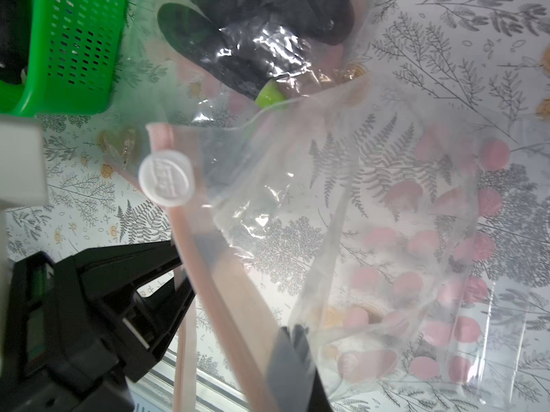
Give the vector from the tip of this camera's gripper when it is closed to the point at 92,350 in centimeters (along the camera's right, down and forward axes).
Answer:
(-7.4, -0.1, -0.4)

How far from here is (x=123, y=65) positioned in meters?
0.32

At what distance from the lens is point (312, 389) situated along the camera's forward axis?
0.207ft

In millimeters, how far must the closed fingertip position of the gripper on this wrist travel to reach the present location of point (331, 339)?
194

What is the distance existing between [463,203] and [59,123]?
0.54 meters

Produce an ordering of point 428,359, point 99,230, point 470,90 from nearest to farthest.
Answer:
point 470,90, point 428,359, point 99,230

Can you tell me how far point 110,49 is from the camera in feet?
0.99

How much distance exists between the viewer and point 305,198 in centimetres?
26.1

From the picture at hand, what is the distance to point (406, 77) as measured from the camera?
0.22 meters

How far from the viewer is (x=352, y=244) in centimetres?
24.7

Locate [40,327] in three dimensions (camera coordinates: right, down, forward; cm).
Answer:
(-9.2, 4.5, 9.6)

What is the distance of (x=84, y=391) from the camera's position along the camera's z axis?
0.310ft

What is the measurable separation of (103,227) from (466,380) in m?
0.49

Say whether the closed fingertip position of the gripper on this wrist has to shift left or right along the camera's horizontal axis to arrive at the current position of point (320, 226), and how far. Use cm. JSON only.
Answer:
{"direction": "right", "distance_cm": 4.6}

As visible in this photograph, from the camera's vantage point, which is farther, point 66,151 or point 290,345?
point 66,151

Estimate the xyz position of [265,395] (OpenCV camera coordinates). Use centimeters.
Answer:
(-0.2, 4.8, 6.2)

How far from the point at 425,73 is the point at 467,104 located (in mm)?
48

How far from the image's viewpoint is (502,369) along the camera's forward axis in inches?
8.40

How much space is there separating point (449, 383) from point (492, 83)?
28.1cm

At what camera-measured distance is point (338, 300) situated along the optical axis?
0.25 meters

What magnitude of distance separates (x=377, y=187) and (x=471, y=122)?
100mm

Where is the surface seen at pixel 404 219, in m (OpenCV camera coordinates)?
(0.134, 0.013, 0.231)

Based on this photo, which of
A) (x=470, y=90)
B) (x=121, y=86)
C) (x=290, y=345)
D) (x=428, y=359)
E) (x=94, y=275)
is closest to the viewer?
(x=290, y=345)

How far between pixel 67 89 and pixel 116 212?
0.15 metres

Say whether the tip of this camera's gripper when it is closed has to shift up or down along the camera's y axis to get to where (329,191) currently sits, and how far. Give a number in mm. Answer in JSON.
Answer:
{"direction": "up", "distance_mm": 67}

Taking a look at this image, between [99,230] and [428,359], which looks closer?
[428,359]

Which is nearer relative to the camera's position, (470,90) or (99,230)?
(470,90)
